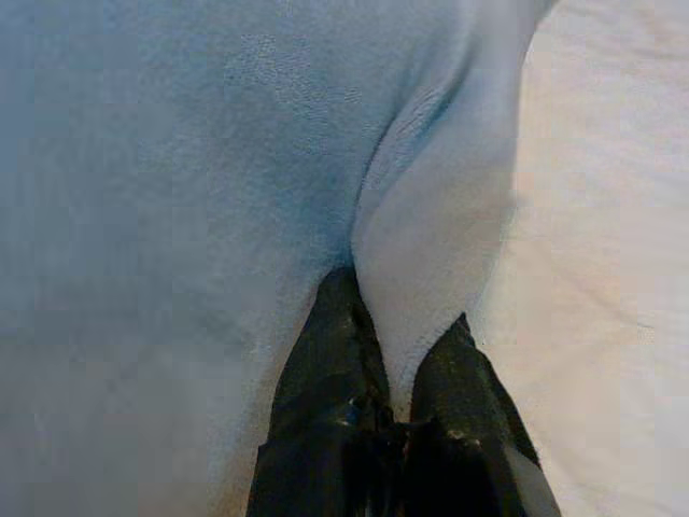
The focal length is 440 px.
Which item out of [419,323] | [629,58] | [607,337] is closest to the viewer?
[419,323]

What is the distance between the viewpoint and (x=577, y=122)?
0.427 metres

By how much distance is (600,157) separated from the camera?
0.379m

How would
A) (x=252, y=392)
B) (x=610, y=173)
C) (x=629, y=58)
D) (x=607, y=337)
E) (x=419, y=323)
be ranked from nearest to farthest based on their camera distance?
(x=419, y=323)
(x=252, y=392)
(x=607, y=337)
(x=610, y=173)
(x=629, y=58)

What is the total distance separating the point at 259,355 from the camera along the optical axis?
0.089 metres

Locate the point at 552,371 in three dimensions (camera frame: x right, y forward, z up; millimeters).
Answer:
(114, 238, -63)

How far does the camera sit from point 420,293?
0.240ft

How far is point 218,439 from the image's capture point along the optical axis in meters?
0.085

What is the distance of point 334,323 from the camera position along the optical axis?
7.0 cm

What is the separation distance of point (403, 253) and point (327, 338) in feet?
0.077

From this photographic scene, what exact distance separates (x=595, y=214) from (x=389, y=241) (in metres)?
0.301

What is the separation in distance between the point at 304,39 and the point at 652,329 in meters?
0.260

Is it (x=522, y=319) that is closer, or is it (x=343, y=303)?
(x=343, y=303)

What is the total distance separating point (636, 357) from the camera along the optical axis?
9.31 inches

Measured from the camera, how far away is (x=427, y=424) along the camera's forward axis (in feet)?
0.198

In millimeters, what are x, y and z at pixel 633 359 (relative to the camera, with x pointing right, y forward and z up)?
(156, 236, -56)

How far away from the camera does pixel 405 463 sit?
63 millimetres

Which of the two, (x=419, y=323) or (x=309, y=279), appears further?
(x=309, y=279)

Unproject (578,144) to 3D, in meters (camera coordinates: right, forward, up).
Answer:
(0.214, 0.398, 0.101)

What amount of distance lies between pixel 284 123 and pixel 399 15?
30 mm

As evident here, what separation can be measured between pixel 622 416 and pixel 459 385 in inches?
8.06

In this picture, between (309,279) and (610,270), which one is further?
(610,270)

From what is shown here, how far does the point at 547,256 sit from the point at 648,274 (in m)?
0.060
